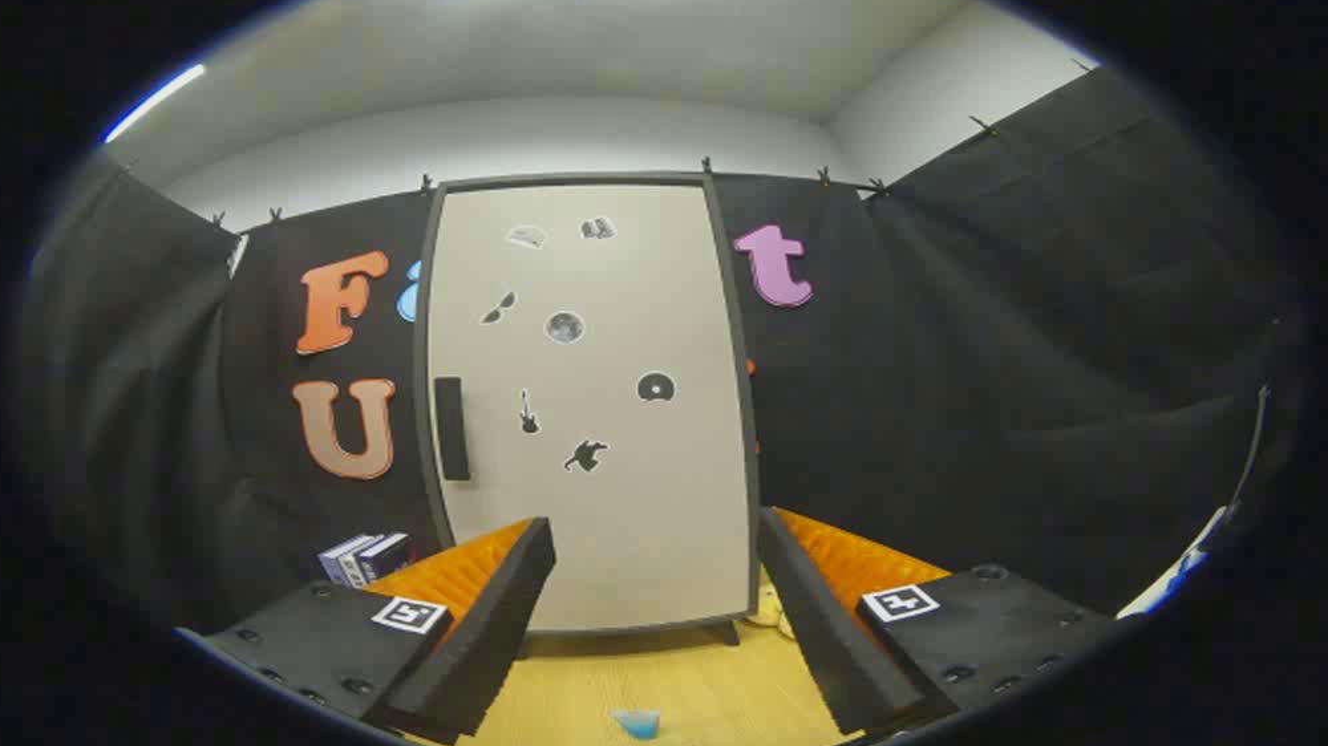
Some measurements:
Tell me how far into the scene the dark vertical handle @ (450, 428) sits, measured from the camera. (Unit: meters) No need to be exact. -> 0.47 m
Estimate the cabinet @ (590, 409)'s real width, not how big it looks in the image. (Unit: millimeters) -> 388 mm
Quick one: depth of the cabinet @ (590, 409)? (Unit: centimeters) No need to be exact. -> 51 cm
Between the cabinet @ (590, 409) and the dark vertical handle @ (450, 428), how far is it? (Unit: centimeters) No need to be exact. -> 17 cm
